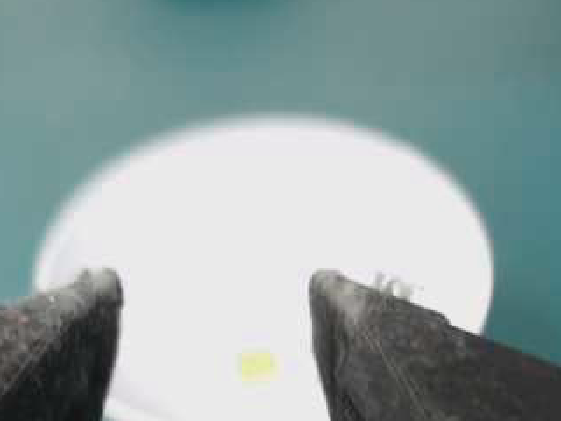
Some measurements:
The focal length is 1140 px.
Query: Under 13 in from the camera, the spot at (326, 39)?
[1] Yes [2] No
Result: 2
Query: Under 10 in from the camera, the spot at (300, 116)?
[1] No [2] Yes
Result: 1
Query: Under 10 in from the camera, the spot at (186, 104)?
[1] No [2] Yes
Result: 1
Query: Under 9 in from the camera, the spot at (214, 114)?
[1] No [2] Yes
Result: 1
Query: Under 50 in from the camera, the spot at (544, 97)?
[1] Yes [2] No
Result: 1
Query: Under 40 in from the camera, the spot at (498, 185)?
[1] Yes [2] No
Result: 1
